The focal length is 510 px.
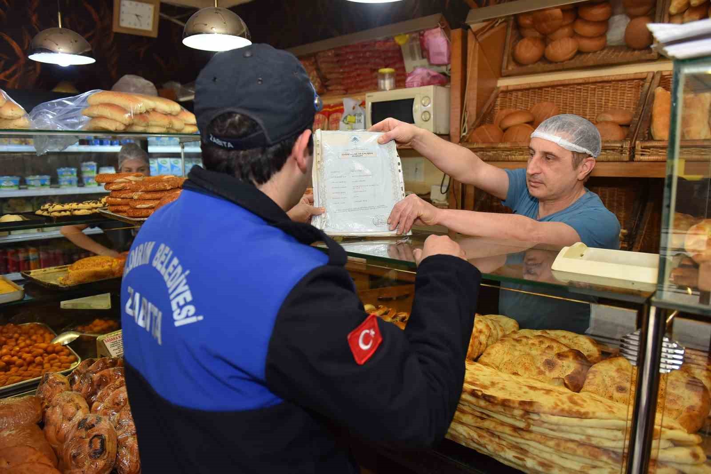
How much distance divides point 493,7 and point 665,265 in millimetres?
2422

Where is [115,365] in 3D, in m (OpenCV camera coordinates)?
(-0.95, 0.51, 2.02)

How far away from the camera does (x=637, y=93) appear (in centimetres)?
293

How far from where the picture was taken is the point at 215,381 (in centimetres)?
80

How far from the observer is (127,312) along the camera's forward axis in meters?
0.99

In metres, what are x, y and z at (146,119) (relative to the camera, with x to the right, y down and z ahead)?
(-0.89, -0.50, 2.19)

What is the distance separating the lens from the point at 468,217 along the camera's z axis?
1619 mm

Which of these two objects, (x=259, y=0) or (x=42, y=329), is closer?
(x=42, y=329)

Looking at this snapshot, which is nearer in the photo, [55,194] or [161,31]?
[55,194]

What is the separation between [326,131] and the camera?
151 centimetres

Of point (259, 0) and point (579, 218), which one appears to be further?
point (259, 0)

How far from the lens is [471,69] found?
3277 mm

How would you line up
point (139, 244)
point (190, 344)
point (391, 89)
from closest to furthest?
point (190, 344) < point (139, 244) < point (391, 89)

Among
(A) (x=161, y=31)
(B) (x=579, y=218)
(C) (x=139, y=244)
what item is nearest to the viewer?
(C) (x=139, y=244)

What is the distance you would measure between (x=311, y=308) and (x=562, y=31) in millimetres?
3017

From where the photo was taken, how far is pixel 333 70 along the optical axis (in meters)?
4.52

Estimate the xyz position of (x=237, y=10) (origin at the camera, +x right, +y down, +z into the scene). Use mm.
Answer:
(-1387, -2659, 6000)

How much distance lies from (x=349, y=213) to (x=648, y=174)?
180 centimetres

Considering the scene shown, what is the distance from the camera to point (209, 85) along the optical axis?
877 mm

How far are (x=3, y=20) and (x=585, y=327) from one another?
655cm

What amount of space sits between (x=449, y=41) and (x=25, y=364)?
319 centimetres

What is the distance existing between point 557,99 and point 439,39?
0.97m

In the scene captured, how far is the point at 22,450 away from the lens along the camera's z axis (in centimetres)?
155
